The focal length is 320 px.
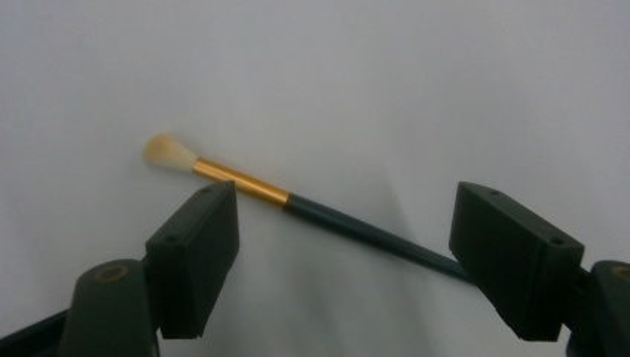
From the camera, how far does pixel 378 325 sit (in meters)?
0.13

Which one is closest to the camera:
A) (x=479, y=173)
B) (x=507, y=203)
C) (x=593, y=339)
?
(x=593, y=339)

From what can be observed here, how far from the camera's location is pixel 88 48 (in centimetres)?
12.5

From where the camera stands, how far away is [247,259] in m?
0.12

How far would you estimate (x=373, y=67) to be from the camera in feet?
0.45

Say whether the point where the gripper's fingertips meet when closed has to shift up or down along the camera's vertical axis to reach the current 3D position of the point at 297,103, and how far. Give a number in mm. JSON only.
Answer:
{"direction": "up", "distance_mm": 37}

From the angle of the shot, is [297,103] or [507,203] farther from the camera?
[297,103]

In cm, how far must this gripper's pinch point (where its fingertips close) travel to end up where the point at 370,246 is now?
2.8

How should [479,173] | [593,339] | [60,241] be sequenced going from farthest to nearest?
[479,173] → [60,241] → [593,339]

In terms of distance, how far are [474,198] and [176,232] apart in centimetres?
7.2

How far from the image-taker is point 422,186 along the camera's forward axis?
0.14 meters

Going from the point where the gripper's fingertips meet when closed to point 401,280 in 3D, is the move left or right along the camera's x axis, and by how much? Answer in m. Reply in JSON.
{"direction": "right", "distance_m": 0.026}

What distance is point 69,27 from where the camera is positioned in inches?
4.90

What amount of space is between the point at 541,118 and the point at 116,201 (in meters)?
0.18

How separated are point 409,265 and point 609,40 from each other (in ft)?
0.48

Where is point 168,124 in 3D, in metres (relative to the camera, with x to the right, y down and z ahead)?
(-0.057, -0.021, 0.125)

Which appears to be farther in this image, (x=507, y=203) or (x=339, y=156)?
(x=339, y=156)

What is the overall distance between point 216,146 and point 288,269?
56mm

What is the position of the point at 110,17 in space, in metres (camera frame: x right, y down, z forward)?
(-0.081, -0.064, 0.127)

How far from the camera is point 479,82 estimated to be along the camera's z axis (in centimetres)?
14.4

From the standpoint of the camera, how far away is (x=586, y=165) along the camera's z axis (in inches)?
5.78

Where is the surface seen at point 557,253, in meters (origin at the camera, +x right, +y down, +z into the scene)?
(0.048, 0.015, 0.063)

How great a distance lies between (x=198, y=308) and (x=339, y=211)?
74mm

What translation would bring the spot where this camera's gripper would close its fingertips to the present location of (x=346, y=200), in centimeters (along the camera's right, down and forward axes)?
(0.4, 0.2, 1.9)

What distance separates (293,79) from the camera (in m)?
0.13

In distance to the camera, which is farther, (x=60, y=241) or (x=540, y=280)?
(x=60, y=241)

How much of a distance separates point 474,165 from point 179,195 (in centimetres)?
12.3
